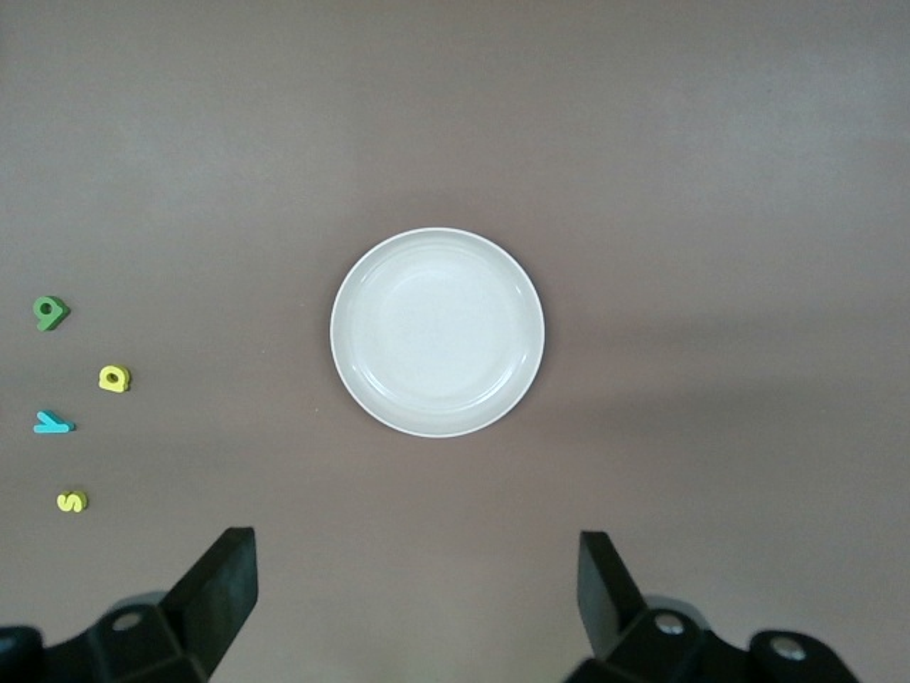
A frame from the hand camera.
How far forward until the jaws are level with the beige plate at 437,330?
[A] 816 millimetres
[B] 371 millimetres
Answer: B
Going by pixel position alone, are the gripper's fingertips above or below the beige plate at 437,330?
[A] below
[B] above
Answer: A
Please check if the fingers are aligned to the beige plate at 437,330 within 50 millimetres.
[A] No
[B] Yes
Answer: B
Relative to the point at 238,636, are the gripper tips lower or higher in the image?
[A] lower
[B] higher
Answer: B
